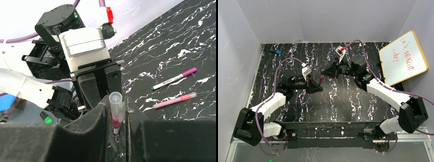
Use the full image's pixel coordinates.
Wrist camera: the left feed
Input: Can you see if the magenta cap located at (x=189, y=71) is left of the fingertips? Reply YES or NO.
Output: NO
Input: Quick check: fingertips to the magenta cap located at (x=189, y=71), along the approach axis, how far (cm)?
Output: 21.2 cm
